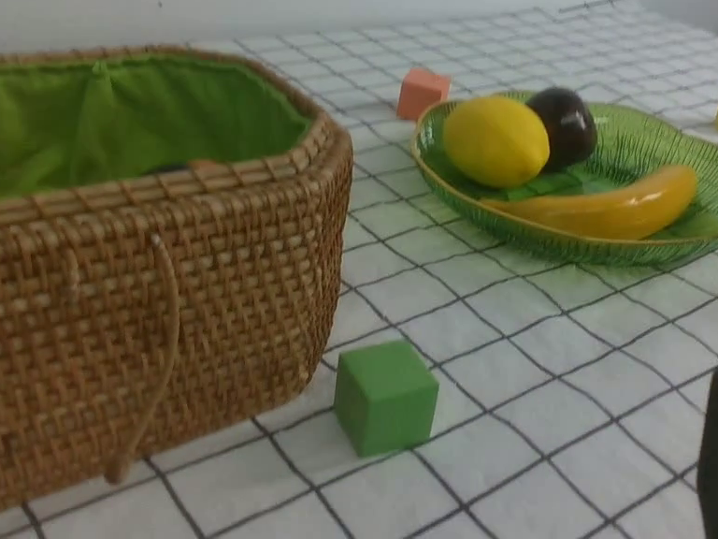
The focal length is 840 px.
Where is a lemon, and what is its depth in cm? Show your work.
Position in the image: (496, 138)
Endpoints: (444, 148), (547, 136)
Size in pixels = √((547 − 444)² + (148 − 136)²) = 104 px
Actual size ≈ 7.6 cm
Depth = focal length × actual size ÷ size in pixels = 840 × 7.6 ÷ 104 = 61.4 cm
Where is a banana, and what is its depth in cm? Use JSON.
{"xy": [629, 212], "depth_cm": 56.7}
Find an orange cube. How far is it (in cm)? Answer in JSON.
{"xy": [425, 86], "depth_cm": 73.6}
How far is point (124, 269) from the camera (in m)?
0.312
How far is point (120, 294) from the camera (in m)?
0.315
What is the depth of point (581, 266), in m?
0.565
